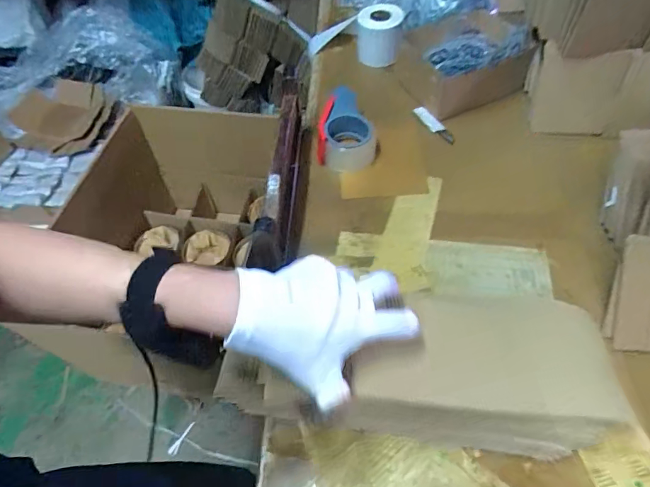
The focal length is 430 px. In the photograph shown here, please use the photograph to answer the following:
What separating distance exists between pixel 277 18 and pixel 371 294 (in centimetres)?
108.7

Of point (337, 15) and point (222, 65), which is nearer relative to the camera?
point (337, 15)

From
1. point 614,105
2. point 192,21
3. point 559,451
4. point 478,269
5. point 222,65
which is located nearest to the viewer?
point 559,451

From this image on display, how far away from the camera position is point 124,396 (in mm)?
1397

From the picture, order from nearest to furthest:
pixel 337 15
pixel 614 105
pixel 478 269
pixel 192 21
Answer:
pixel 478 269, pixel 614 105, pixel 337 15, pixel 192 21

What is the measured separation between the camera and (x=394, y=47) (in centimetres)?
86.5

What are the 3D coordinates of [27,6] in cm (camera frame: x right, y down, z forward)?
(-123.5, -98.8, 179.2)

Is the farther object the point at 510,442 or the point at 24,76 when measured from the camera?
the point at 24,76

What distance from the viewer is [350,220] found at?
672mm

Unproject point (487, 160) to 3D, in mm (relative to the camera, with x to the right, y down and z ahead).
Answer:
(271, -139, 718)

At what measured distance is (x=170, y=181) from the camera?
112.7cm

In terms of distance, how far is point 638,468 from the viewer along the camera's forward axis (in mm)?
451

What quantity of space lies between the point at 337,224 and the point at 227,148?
0.457 m

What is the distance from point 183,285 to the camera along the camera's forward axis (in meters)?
0.323

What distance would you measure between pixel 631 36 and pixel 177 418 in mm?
1391

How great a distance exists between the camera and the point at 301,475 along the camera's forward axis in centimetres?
46.3

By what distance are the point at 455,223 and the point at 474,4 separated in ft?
1.644

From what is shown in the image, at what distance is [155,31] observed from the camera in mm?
1729

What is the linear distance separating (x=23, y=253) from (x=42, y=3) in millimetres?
2011

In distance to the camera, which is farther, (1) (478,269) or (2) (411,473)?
(1) (478,269)

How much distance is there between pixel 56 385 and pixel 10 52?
1535 millimetres

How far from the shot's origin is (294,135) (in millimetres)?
721

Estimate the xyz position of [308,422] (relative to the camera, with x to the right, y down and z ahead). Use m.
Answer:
(-0.019, 0.206, 0.494)
